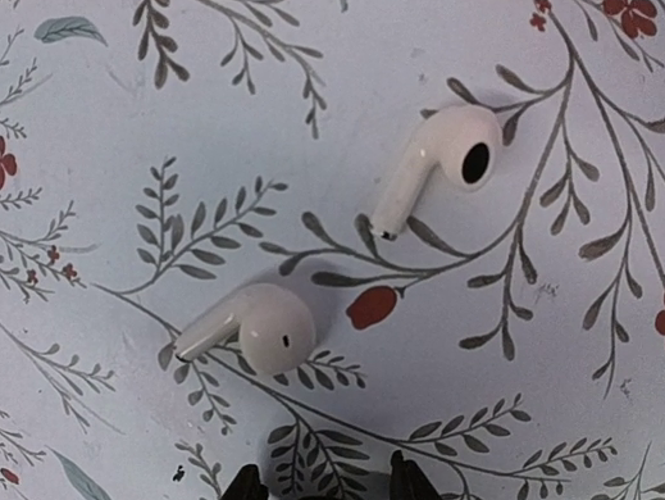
the spot at (155, 487) z-depth (inches)	3.9
estimated depth of the spot at (474, 100) (inches)	3.2
d(the spot at (523, 376), the spot at (386, 377)) (inches)	1.2
